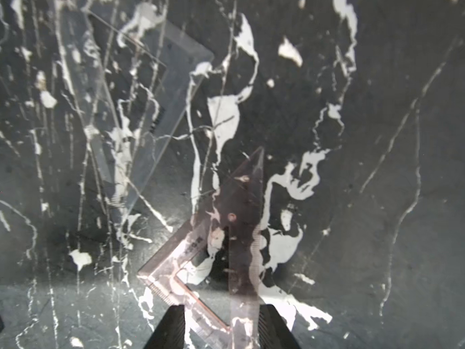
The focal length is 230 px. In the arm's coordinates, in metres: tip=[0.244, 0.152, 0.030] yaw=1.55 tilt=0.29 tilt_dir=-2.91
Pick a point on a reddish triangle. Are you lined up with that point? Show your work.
Reddish triangle: pixel (241, 233)
Spot straight below the gripper: (236, 284)
Gap right in the image ~ 0.002 m
Gap up in the image ~ 0.026 m
Image right, in the arm's axes = (cos(yaw), sin(yaw)) = (cos(1.55), sin(1.55)) = (0.021, 1.000)
Image up, in the arm's axes = (-sin(yaw), cos(yaw)) = (-1.000, 0.021)
Move = gap right * image right + gap up * image up = 0.002 * (0.021, 1.000) + 0.026 * (-1.000, 0.021) = (-0.026, 0.003) m
New position = tip + move = (0.244, 0.152) + (-0.026, 0.003) = (0.218, 0.155) m
Distance to move = sqrt((-0.026)**2 + 0.003**2) = 0.026 m
Lined up (within 0.02 m)? 0.026 >= 0.02, so no
